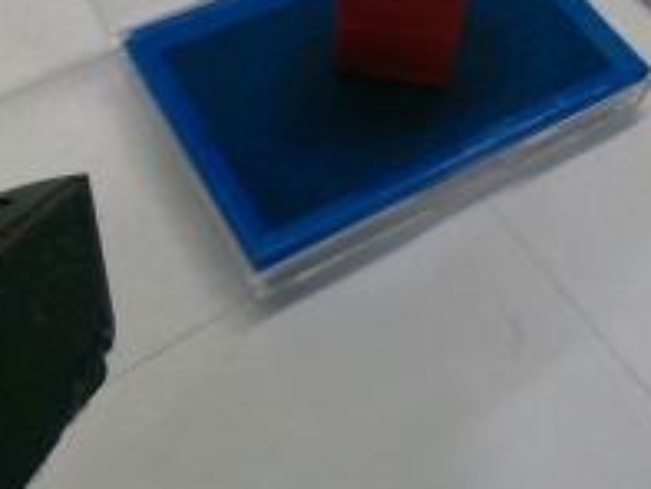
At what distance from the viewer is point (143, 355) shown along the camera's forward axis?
0.183 metres

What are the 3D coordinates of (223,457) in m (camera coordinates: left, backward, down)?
(0.023, -0.171, 0.050)

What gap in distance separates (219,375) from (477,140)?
9.2 cm

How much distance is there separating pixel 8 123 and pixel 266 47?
0.248ft

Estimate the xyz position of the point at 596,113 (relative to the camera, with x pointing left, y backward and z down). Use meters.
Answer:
(-0.081, -0.207, -0.039)

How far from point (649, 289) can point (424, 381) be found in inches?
2.74

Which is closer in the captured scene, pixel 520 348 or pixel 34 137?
pixel 520 348

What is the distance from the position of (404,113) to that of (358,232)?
0.123 feet

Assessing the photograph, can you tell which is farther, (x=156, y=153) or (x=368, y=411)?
(x=156, y=153)

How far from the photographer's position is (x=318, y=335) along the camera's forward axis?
0.608 feet

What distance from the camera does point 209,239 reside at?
7.80 inches

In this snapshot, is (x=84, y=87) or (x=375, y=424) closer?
(x=375, y=424)

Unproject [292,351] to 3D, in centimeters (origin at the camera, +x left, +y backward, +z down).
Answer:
(0.8, -18.3, 2.7)

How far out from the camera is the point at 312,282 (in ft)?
0.630

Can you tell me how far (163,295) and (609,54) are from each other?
14.7 centimetres

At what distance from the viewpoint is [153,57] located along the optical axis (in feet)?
0.686

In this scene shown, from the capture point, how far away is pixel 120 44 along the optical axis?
210 millimetres

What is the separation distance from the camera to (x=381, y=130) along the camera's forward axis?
19.8 centimetres

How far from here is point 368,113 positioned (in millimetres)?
201

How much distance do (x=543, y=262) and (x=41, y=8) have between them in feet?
0.565

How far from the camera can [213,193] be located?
189mm
